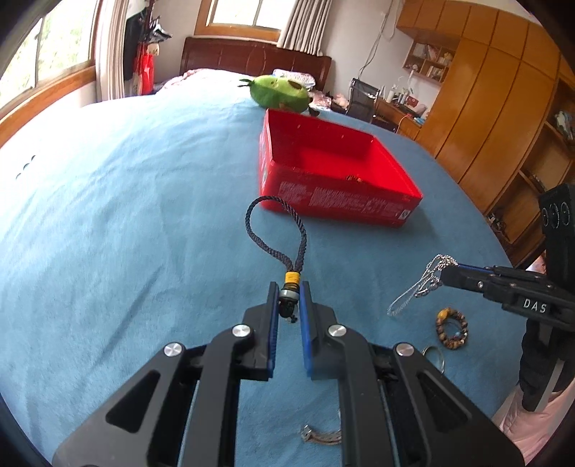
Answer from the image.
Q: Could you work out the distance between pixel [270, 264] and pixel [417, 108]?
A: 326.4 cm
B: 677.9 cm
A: A
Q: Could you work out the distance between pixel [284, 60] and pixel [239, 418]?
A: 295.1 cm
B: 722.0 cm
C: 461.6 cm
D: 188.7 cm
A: A
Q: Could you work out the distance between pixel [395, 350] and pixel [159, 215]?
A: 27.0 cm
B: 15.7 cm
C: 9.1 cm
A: A
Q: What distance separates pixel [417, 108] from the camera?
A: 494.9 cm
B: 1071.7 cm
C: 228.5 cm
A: C
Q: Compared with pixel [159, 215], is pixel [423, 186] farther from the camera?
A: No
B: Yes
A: B
